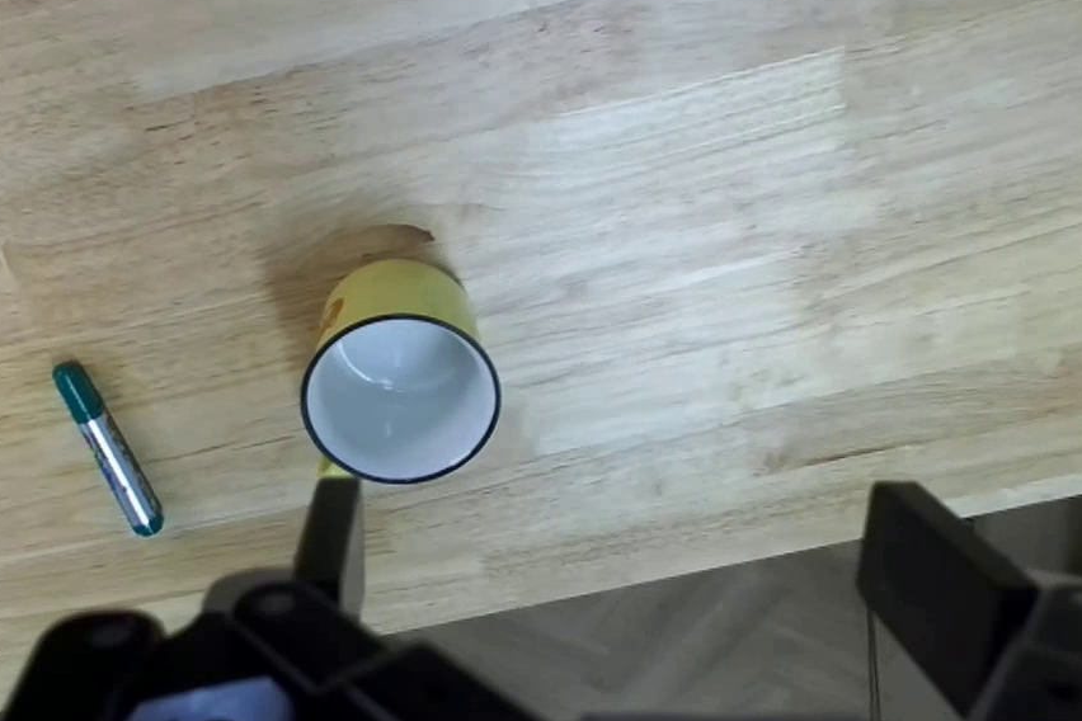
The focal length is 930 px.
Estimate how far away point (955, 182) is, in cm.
49.8
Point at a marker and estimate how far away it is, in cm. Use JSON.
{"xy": [125, 477], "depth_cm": 54.5}
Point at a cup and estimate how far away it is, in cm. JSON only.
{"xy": [401, 382], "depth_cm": 52.7}
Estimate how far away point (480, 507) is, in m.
0.593
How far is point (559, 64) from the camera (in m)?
0.456
